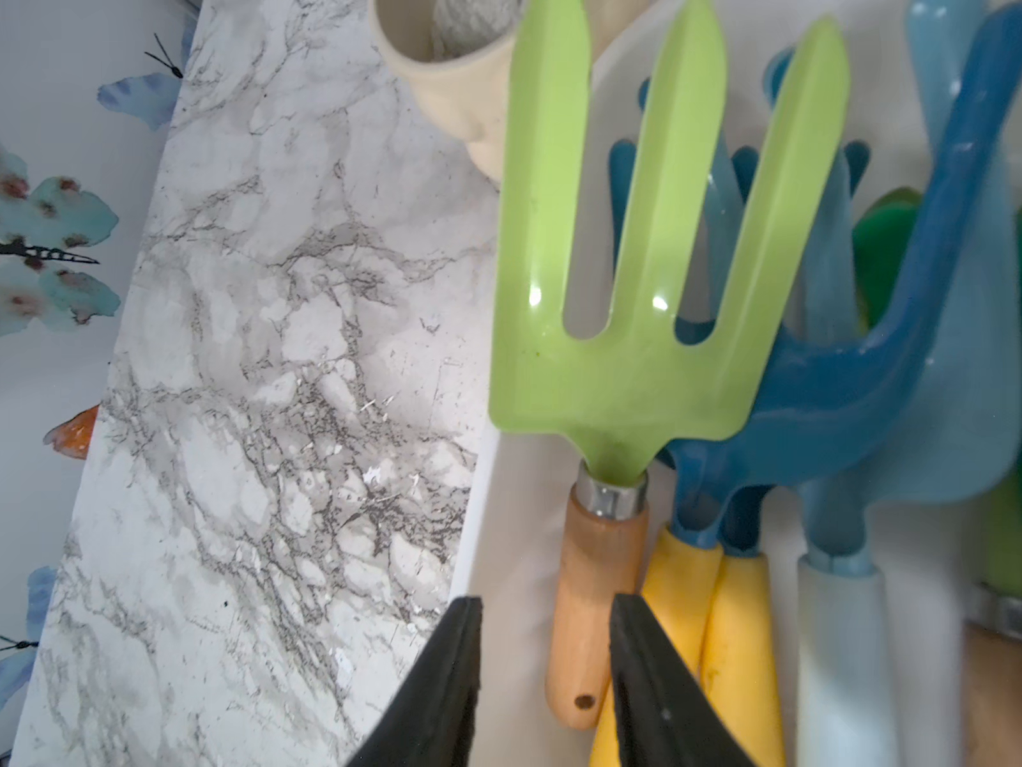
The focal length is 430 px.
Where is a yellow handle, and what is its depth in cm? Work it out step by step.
Location: (738, 648)
Endpoints: (701, 666), (774, 660)
Size in pixels = √((774 − 701)² + (666 − 660)²) = 73 px
Physical size ≈ 1.9 cm
Distance = focal length × physical size ÷ size in pixels = 430 × 1.9 ÷ 73 = 11.2 cm
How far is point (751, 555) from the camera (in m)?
0.116
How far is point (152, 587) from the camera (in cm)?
30.3
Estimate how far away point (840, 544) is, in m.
0.102
